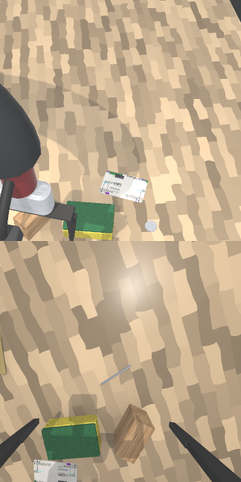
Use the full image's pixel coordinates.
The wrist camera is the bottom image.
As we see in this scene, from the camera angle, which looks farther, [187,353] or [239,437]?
[239,437]

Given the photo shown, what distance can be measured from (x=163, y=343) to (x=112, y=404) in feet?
0.433

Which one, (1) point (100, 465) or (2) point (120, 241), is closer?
(2) point (120, 241)

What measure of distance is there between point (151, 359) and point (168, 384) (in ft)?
0.168

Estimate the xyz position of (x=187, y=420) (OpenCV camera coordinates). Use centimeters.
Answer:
(11.4, 10.2, 23.9)

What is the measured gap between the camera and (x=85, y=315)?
197 mm

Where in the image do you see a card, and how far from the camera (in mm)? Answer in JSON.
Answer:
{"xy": [55, 471], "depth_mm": 237}

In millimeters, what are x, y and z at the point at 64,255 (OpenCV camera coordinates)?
(-83, -158, 181)

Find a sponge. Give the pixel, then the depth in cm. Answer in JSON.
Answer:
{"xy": [72, 437], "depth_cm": 19.5}

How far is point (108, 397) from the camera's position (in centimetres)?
22.2

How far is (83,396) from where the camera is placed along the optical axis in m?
0.218

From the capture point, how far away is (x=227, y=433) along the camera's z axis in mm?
249

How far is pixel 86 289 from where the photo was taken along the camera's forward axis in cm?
19.1

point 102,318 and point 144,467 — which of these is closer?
point 102,318

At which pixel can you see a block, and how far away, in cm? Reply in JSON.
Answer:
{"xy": [132, 433], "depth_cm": 18.4}

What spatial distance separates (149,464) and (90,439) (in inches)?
5.26

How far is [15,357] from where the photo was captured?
7.78 inches

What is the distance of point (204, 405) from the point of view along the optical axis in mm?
237

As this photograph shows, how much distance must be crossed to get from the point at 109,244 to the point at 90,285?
0.060m

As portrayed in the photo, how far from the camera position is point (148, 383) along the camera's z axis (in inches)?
8.79
